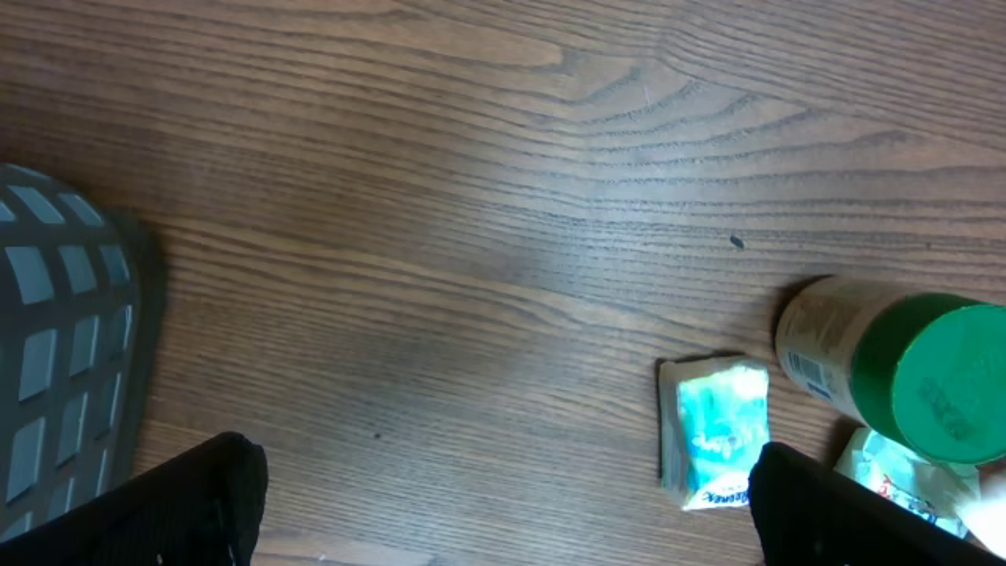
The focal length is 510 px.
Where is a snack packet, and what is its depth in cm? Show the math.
Pixel: (714, 390)
Opposite edges: (712, 359), (716, 507)
Size in pixels = sqrt((716 - 712)^2 + (507 - 359)^2) = 148 px
True size ≈ 7.5 cm
Depth = focal length * true size / size in pixels = 510 * 7.5 / 148 = 25.8 cm
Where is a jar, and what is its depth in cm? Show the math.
Pixel: (892, 348)
Opposite edges: (883, 433), (910, 288)
Size in pixels = sqrt((910 - 883)^2 + (433 - 288)^2) = 147 px
True size ≈ 6.2 cm
Depth = focal length * true size / size in pixels = 510 * 6.2 / 147 = 21.5 cm
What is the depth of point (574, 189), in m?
0.26
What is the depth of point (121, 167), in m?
0.25
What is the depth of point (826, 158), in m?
0.27
